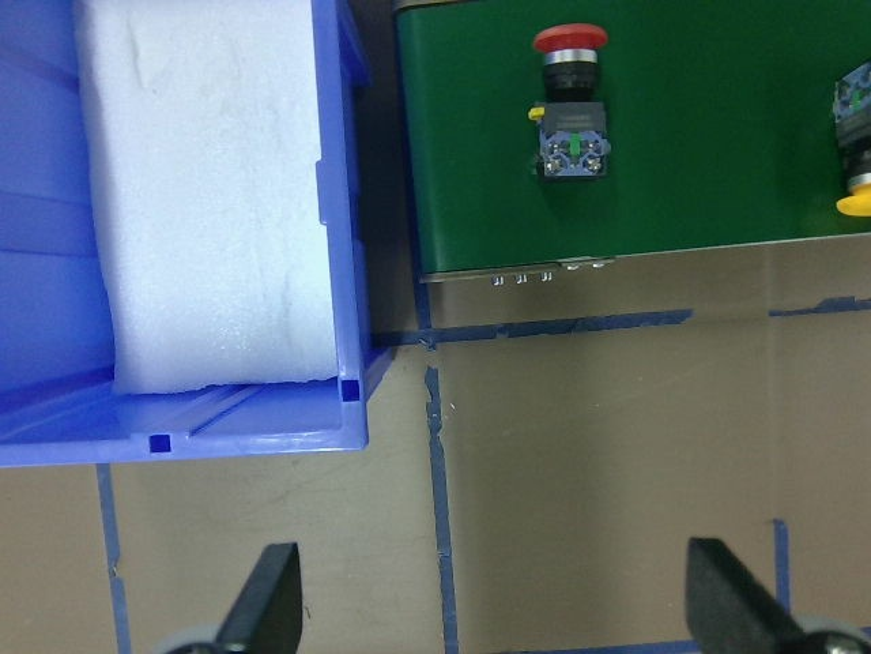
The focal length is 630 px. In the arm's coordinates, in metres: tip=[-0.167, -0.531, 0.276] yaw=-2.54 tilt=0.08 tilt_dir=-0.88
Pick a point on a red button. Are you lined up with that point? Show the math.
Red button: pixel (576, 34)
Going straight down, the gripper lands at: (463, 397)
Error right in the picture ≈ 0.062 m
Error up in the picture ≈ 0.206 m
Picture right, in the arm's axes = (cos(yaw), sin(yaw)) = (cos(-2.54), sin(-2.54)) = (-0.824, -0.566)
Picture up, in the arm's axes = (-sin(yaw), cos(yaw)) = (0.566, -0.824)
Move = error right × picture right + error up × picture up = 0.062 × (-0.824, -0.566) + 0.206 × (0.566, -0.824) = (0.066, -0.205) m
Goal = tip + move = (-0.167, -0.531) + (0.066, -0.205) = (-0.101, -0.736) m
Distance to move = √(0.066² + (-0.205)²) = 0.215 m
Lined up (within 0.02 m)? 0.215 ≥ 0.02, so no
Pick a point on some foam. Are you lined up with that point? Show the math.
Foam: pixel (200, 91)
Going straight down, the gripper lands at: (463, 397)
Error right in the picture ≈ -0.162 m
Error up in the picture ≈ 0.202 m
Picture right, in the arm's axes = (cos(yaw), sin(yaw)) = (cos(-2.54), sin(-2.54)) = (-0.824, -0.566)
Picture up, in the arm's axes = (-sin(yaw), cos(yaw)) = (0.566, -0.824)
Move = error right × picture right + error up × picture up = -0.162 × (-0.824, -0.566) + 0.202 × (0.566, -0.824) = (0.248, -0.075) m
Goal = tip + move = (-0.167, -0.531) + (0.248, -0.075) = (0.081, -0.606) m
Distance to move = √(0.248² + (-0.075)²) = 0.259 m
Lined up (within 0.02 m)? 0.259 ≥ 0.02, so no
